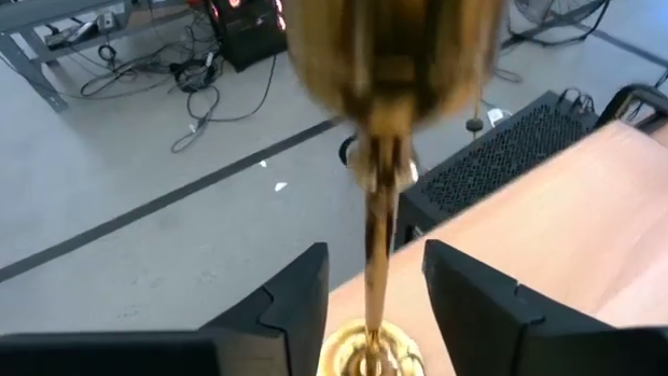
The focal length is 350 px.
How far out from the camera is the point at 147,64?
227.9 centimetres

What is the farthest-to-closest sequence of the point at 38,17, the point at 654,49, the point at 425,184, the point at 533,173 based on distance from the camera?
the point at 654,49 > the point at 38,17 > the point at 425,184 > the point at 533,173

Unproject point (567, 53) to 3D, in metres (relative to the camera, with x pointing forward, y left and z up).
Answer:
(2.117, -1.445, 0.834)

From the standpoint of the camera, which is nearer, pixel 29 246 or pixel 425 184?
pixel 425 184

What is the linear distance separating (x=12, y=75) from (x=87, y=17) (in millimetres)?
678

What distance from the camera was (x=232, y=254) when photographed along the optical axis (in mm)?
1372

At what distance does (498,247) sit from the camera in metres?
0.25

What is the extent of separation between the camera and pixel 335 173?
5.180 ft

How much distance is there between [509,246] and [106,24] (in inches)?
102.98

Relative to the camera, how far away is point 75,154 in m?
1.82

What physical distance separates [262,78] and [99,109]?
95.8 cm

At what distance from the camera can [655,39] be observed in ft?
6.96

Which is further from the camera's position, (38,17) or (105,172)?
(38,17)

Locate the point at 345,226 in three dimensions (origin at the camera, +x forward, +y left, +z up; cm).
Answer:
(140.3, -4.7, -15.6)

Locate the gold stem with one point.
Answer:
[377, 237]

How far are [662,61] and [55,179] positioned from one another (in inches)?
132.70

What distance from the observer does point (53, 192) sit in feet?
5.50

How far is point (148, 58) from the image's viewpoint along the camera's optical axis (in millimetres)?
2313
